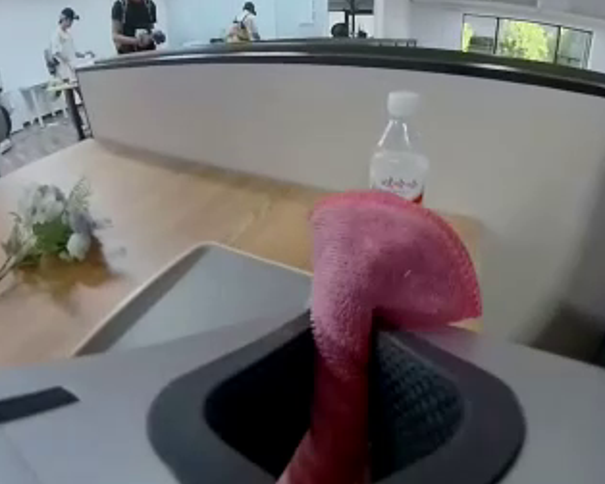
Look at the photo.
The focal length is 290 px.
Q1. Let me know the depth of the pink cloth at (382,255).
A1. 9.6 cm

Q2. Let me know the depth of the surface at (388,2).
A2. 355.5 cm

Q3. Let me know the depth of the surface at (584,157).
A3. 29.8 cm

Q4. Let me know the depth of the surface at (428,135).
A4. 40.0 cm

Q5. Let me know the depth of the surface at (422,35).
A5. 443.8 cm

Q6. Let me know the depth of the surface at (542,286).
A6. 46.5 cm

